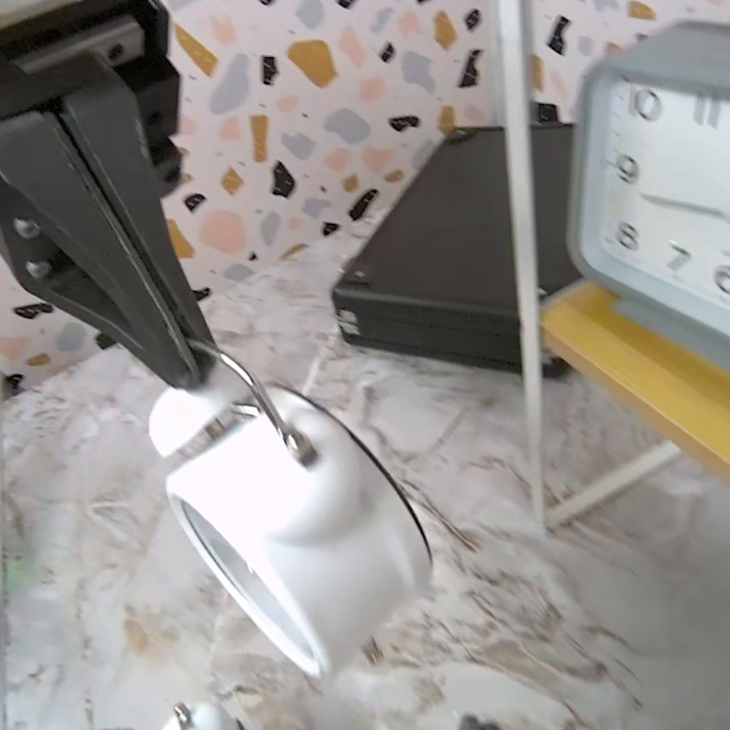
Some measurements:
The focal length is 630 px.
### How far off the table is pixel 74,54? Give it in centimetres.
33.6

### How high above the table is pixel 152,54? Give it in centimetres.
32.6

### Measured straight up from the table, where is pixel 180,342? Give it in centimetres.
27.0

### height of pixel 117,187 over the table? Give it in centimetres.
30.8

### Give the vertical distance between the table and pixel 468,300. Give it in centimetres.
6.2

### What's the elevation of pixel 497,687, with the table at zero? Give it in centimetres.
0.0

